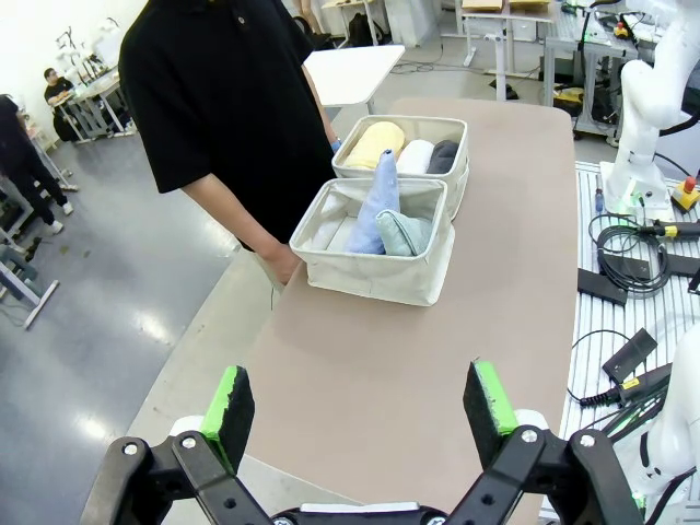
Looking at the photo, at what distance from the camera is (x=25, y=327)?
244.5 centimetres

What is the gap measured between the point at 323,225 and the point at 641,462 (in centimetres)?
78.4

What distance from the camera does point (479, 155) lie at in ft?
3.295

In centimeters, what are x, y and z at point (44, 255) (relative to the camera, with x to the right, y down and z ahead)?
(-310.1, -27.5, 304.1)

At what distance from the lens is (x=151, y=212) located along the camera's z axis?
2909 millimetres

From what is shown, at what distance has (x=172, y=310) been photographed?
2.198 m

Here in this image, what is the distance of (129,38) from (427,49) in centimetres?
408.3

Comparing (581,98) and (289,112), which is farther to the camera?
(581,98)

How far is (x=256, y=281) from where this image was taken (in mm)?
2180

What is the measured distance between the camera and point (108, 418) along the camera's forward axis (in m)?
1.808

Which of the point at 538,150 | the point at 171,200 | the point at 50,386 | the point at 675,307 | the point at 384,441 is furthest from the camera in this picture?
the point at 171,200

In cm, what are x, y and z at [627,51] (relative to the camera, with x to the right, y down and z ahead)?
(177.5, -152.3, 184.8)

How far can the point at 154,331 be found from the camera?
2.119m

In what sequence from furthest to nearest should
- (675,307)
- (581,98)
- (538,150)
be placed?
(581,98) > (538,150) > (675,307)

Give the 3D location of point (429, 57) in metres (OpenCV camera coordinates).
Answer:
(0.751, -2.372, 3.649)

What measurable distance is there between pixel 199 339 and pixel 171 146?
62.11 inches

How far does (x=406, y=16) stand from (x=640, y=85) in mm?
3850

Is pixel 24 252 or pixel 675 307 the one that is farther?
pixel 24 252

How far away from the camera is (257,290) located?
214.2cm

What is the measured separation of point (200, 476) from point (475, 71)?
3.977 metres

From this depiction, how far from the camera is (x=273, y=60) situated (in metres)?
0.698

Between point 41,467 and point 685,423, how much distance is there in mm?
2861

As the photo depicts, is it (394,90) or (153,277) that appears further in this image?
(394,90)
